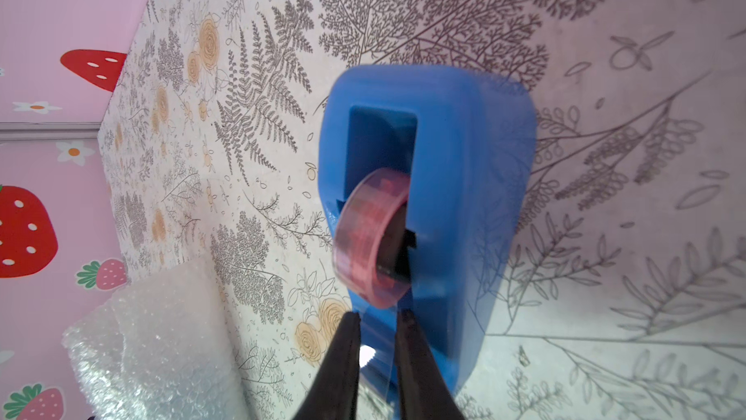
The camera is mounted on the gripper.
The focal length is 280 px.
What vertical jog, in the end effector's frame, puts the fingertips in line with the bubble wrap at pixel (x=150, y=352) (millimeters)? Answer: Move the gripper 137 millimeters down.
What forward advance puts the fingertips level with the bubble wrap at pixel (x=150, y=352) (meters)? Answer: 0.078 meters from the fingertips.
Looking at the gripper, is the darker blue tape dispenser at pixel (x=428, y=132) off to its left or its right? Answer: That's right.
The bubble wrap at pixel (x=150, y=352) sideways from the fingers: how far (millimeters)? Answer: It comes to 188 millimeters to the left.
